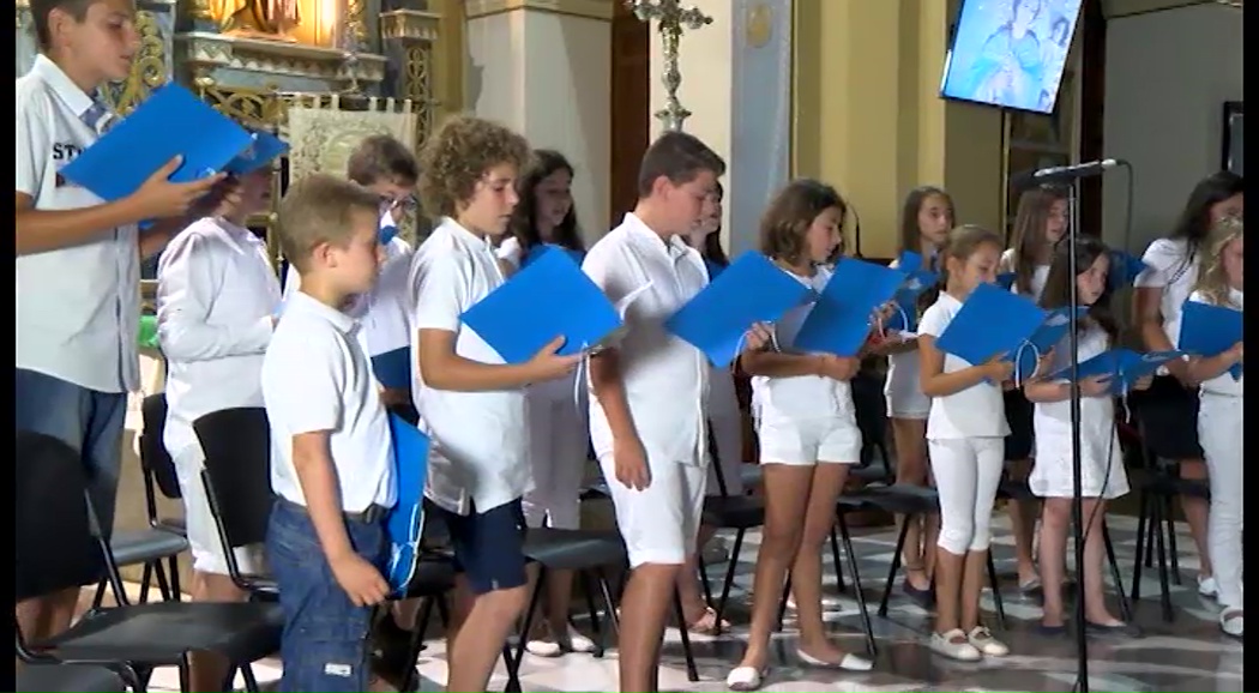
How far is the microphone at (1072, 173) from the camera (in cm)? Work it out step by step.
Opposite edges: (1014, 183), (1130, 165)
True span across the view ~ 21.6 cm
Apparent span = sqrt((1130 - 1014)**2 + (183 - 165)**2) = 117 px
Focal length ~ 1530 px
Depth = focal length * true span / apparent span = 1530 * 21.6 / 117 = 282.5 cm
